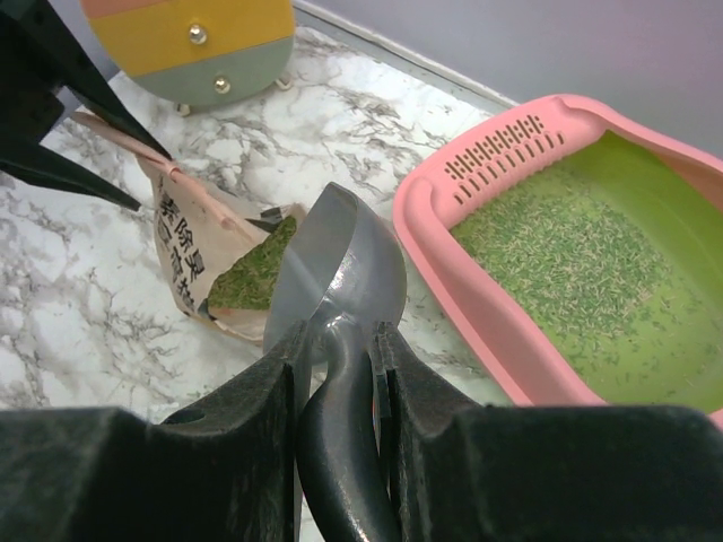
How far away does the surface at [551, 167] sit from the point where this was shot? 550 millimetres.
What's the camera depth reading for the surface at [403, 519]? 78 millimetres.
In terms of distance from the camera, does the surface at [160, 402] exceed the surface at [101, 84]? Yes.
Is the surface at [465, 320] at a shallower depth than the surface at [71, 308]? Yes.
